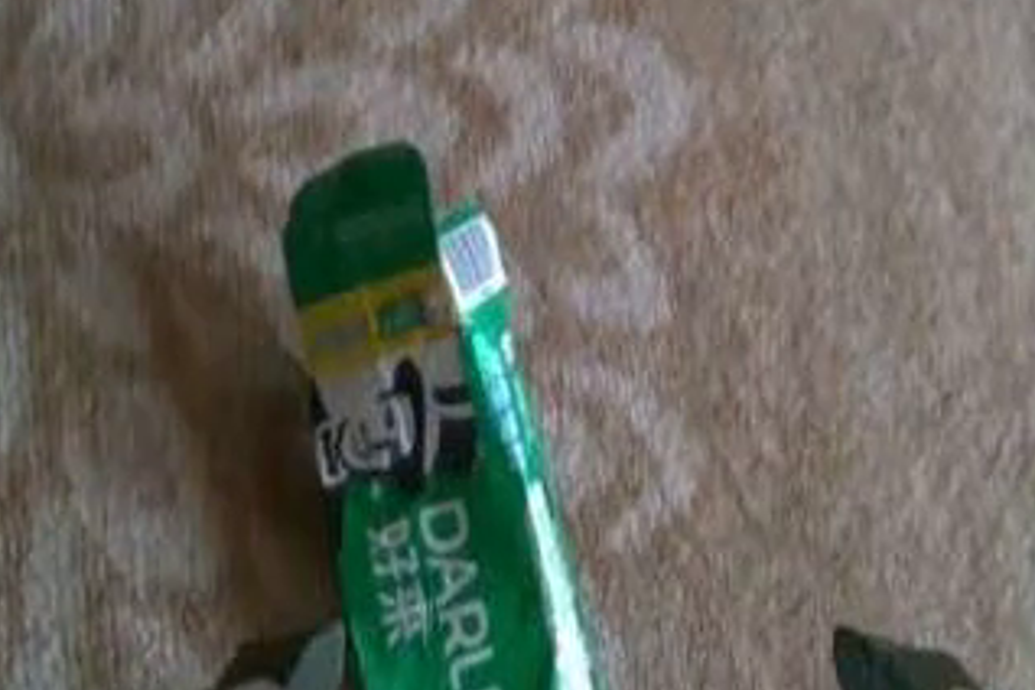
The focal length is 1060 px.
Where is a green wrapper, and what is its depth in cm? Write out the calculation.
Pixel: (434, 489)
Edges: (333, 496), (542, 447)
Span in the image = sqrt((542 - 333)**2 + (496 - 447)**2) = 215 px
Actual span ~ 5.5 cm
Distance from the camera = focal length * actual span / span in the image = 1060 * 5.5 / 215 = 27.1 cm
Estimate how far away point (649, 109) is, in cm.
35.5
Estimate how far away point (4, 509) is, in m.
0.261
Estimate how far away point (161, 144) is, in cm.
29.4
